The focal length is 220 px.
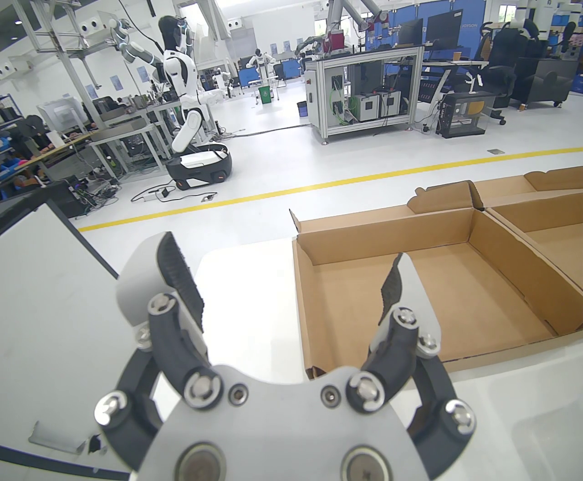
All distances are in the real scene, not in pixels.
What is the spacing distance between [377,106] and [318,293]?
307.5cm

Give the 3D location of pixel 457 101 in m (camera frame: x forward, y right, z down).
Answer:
(2.260, 1.923, -1.566)

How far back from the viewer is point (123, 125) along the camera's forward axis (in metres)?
2.912

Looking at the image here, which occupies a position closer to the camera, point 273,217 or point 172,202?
point 273,217

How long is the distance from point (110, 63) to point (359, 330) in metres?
5.449

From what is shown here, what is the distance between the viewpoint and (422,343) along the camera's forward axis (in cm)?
7.8

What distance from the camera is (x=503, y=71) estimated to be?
2.251 m

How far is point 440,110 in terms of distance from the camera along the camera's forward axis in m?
2.409

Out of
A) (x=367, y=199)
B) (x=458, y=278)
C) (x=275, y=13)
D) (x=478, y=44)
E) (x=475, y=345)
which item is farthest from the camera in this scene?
(x=275, y=13)

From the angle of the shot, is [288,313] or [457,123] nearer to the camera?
[288,313]

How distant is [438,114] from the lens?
8.355ft

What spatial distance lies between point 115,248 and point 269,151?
2.139 m

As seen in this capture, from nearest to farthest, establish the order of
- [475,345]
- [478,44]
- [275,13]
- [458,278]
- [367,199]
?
[475,345] → [458,278] → [367,199] → [478,44] → [275,13]

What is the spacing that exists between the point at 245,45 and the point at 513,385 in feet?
23.877

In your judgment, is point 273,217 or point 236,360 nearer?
point 236,360

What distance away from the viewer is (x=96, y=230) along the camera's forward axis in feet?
7.256

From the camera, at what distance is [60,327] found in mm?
361

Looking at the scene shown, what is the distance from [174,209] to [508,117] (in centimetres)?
432.7

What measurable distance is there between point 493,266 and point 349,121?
9.809ft

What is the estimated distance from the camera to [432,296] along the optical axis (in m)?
0.317

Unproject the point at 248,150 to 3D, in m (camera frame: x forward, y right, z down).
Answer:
(3.151, -0.518, -1.342)

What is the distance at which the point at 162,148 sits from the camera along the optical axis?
324.6 centimetres

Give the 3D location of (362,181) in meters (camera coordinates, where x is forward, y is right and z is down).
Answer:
(1.988, 0.717, -0.571)
